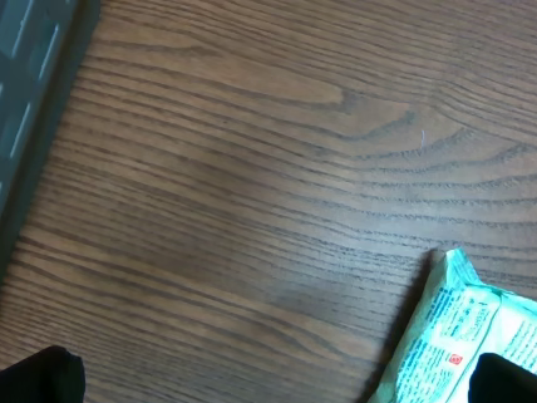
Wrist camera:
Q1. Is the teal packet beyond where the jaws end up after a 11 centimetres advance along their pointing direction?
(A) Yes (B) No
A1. (B)

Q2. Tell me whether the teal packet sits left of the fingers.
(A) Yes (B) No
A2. (B)

